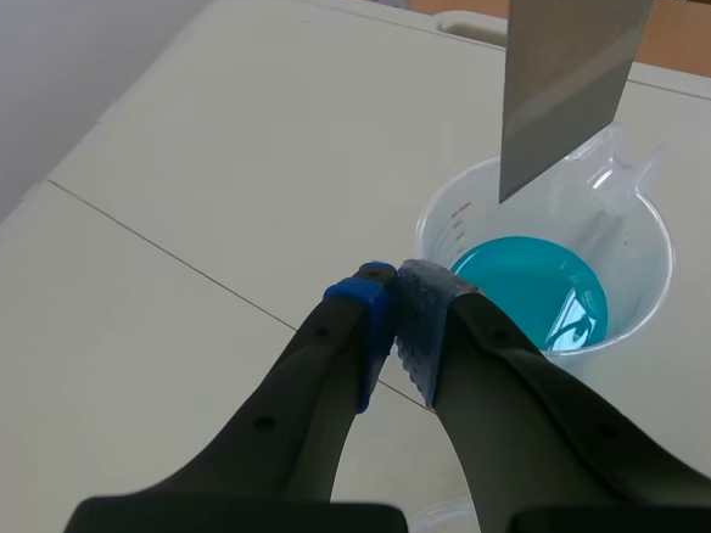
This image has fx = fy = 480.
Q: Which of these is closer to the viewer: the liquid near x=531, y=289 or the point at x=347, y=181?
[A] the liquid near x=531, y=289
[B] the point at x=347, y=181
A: A
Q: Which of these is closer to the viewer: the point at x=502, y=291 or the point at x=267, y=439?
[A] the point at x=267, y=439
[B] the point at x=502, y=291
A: A
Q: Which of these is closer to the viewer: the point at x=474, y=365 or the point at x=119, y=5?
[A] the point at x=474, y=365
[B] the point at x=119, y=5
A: A
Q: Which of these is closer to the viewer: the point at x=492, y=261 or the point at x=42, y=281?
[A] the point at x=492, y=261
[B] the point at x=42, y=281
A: A
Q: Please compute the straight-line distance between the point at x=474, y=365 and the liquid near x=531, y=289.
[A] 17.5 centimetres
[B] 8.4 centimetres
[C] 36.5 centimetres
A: A
